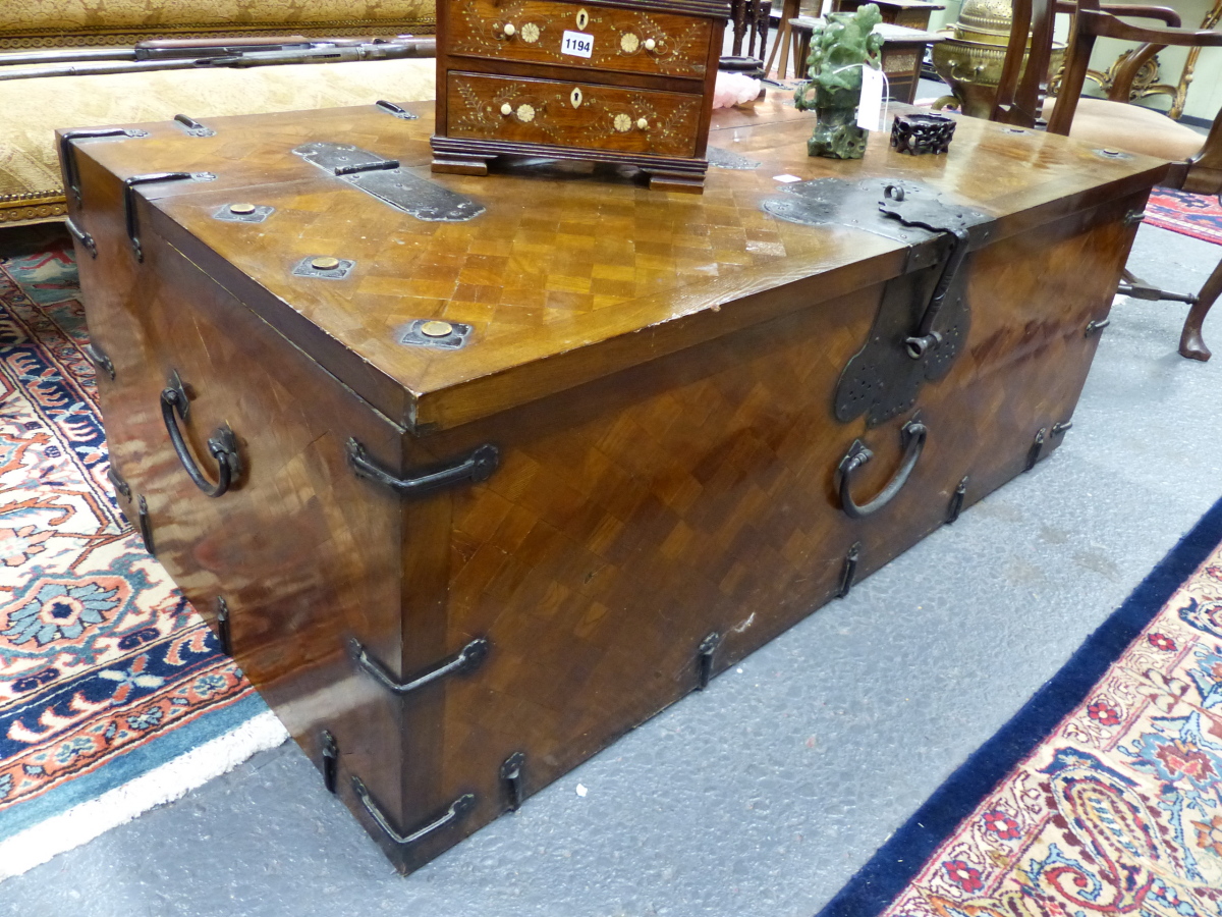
Query: Tell me the distance from the camera to the iron lock plate near (909,295).
Result: 152 centimeters.
Query: How long is the inlaid drawer near (572,115) at its longest point?
Result: 28 centimeters.
